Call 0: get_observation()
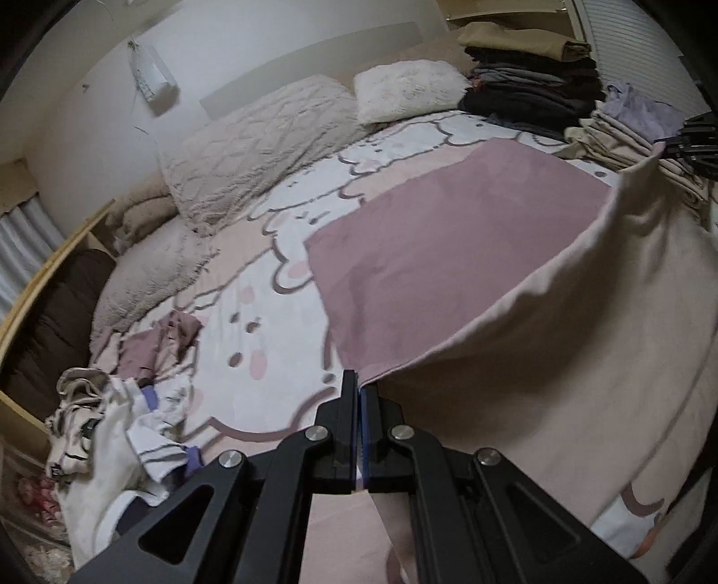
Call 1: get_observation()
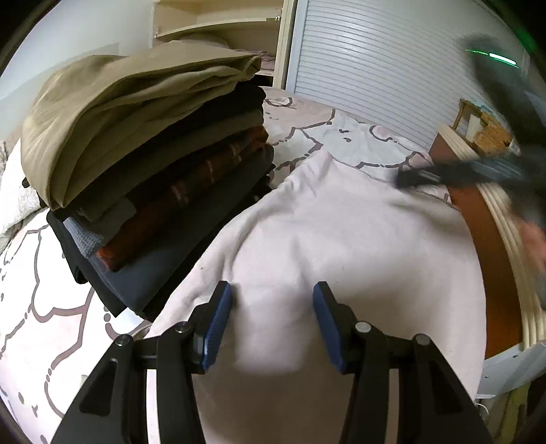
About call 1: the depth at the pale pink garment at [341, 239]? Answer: 14.2 cm.
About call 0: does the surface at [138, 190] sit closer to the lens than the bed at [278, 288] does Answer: No.
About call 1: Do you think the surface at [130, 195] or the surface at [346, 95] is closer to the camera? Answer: The surface at [130, 195].
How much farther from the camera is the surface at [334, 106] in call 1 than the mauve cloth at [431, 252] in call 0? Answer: 36.9 cm.
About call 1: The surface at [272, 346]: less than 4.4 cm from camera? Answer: No.
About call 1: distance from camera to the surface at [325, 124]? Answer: 55.4 cm.
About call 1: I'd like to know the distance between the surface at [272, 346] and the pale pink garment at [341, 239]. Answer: 8.6 cm.
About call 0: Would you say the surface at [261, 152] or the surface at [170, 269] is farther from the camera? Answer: The surface at [261, 152].
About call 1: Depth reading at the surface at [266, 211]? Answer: 14.3 cm.
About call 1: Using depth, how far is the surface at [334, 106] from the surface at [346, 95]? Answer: 7.2 cm.
